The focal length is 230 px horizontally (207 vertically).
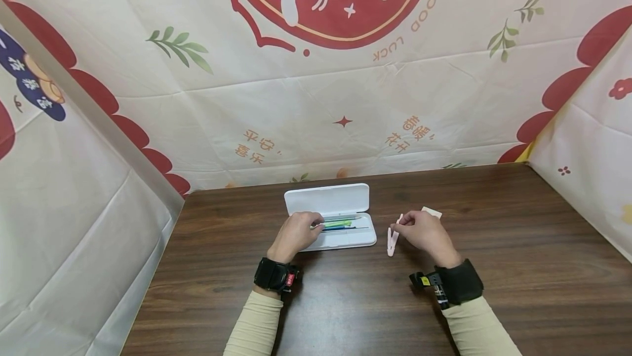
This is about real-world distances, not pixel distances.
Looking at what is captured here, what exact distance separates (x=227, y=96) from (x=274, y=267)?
37.3 centimetres

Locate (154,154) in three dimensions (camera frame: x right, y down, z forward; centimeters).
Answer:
(-40.0, -6.8, 61.7)

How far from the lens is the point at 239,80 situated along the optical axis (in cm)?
44.5

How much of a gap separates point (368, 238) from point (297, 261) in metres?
0.173

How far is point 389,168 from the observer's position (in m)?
0.679

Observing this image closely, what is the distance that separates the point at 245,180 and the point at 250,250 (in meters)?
0.237

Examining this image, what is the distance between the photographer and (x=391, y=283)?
0.478 metres

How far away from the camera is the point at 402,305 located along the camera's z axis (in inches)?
17.58

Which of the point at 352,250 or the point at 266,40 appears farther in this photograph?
the point at 352,250

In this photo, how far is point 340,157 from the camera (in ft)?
2.065

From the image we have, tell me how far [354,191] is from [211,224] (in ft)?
1.286

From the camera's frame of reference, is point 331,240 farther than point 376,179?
No

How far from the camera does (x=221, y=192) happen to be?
73.7 cm

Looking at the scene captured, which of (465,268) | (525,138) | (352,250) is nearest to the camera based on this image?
(465,268)

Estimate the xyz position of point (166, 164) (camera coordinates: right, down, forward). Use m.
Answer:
(-0.385, -0.042, 0.647)

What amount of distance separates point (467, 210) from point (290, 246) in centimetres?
45.2

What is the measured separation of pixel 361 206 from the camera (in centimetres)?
57.6

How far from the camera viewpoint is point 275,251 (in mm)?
437

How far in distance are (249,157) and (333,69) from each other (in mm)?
308

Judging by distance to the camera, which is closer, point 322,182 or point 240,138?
point 240,138

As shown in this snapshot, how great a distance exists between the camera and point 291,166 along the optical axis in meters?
0.654

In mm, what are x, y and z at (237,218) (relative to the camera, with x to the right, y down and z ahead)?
(-190, 124, 641)

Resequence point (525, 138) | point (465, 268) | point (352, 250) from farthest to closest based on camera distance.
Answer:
1. point (525, 138)
2. point (352, 250)
3. point (465, 268)
